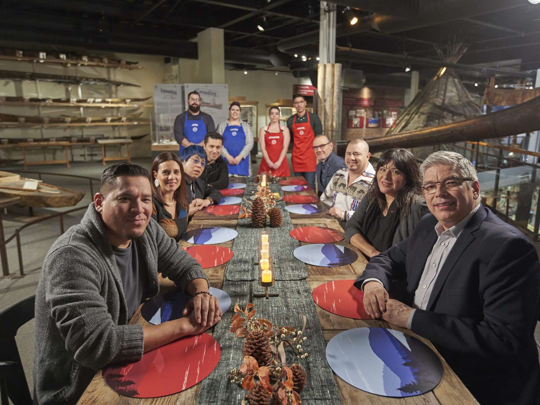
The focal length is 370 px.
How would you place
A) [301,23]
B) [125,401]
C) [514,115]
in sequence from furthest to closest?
[301,23] → [514,115] → [125,401]

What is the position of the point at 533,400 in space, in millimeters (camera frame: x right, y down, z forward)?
(950, 712, 1338)

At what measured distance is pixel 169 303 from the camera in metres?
1.61

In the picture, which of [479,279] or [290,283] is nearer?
[479,279]

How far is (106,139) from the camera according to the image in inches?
483

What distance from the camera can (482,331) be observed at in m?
1.28

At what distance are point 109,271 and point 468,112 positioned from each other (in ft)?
24.1

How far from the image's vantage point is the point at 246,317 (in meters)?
1.38

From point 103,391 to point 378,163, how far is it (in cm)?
194

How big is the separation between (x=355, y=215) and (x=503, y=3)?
3.80 m

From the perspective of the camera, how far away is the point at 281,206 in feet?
10.9

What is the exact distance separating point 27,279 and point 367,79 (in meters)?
13.7

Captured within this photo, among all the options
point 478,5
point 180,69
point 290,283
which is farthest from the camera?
point 180,69

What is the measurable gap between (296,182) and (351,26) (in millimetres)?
4521

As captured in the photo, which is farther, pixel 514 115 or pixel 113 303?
pixel 514 115

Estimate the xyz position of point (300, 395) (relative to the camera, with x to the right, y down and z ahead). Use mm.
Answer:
(87, 541, 1051)

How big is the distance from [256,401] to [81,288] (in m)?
0.68

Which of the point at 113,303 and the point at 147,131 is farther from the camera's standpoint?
the point at 147,131

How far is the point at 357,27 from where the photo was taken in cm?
734

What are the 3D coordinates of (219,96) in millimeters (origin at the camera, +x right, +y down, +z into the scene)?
(-1269, -2682, 9455)

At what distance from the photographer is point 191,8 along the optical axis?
896 cm

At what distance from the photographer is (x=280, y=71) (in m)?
15.9

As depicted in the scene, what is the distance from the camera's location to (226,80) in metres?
14.7
